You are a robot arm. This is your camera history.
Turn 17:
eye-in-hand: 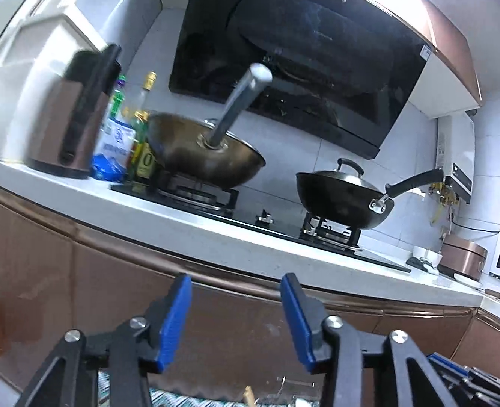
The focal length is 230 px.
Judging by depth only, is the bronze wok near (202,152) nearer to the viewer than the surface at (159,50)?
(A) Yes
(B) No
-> A
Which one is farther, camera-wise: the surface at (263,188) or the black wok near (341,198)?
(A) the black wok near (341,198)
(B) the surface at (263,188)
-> B
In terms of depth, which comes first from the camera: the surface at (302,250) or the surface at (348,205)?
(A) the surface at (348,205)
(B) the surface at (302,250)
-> B
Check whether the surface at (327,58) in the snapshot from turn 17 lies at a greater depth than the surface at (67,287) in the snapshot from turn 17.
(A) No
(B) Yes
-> B
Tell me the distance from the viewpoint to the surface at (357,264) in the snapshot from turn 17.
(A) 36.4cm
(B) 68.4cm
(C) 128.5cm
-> A
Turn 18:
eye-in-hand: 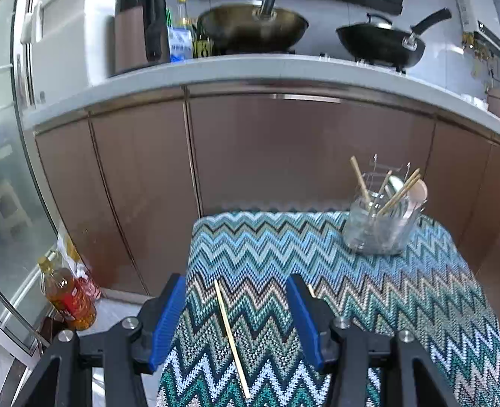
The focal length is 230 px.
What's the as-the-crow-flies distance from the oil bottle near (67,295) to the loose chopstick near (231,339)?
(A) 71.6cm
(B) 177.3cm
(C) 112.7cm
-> A
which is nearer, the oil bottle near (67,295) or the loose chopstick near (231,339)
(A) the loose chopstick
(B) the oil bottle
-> A
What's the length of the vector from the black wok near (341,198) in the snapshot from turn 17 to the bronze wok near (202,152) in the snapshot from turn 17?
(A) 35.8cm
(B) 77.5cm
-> A
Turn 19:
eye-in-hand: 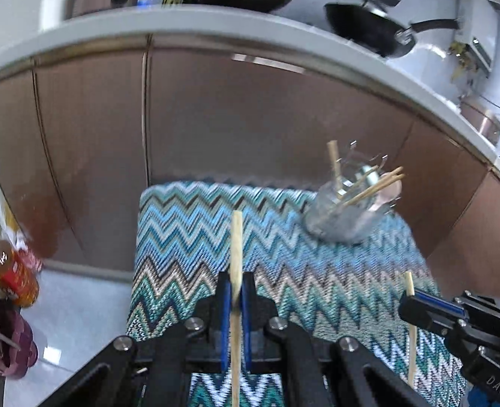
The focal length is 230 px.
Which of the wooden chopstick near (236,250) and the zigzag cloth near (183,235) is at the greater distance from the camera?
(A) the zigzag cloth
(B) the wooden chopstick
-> A
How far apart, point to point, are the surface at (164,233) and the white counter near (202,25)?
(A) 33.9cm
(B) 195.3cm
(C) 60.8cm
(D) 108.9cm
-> A
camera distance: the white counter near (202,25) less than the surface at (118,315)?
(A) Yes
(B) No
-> A
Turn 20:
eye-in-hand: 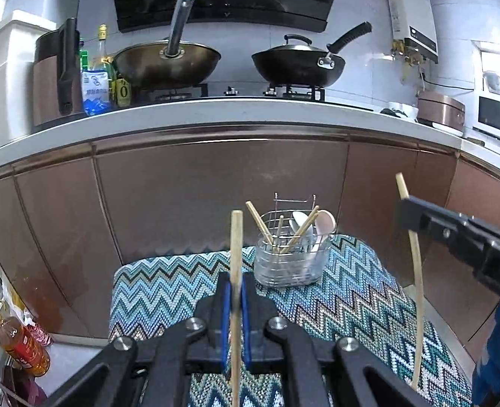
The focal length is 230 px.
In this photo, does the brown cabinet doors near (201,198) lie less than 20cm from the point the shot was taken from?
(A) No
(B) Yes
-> A
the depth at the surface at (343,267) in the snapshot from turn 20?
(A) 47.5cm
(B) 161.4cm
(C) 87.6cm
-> A
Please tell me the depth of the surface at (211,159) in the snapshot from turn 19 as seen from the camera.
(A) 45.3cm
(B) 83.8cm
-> A
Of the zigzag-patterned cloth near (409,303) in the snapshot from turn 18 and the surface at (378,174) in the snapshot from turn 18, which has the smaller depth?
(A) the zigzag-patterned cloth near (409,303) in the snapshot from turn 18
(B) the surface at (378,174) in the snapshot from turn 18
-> A
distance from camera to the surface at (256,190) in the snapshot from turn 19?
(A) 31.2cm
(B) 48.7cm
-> B
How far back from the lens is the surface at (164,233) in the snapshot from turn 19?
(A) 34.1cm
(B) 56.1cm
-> A
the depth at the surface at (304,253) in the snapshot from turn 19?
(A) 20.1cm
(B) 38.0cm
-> B
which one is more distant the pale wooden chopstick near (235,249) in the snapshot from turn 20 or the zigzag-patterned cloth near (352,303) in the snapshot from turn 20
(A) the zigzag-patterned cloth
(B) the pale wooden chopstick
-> A
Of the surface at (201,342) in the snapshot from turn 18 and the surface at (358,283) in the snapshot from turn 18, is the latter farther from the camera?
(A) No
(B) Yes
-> B
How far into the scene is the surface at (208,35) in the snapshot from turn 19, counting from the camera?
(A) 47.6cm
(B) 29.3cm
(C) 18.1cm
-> B
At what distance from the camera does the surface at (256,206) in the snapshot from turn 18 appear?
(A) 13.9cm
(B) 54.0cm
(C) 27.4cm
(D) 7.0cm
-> B
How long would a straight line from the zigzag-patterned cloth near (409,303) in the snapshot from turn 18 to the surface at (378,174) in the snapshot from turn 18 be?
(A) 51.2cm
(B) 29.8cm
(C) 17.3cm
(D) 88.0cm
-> B
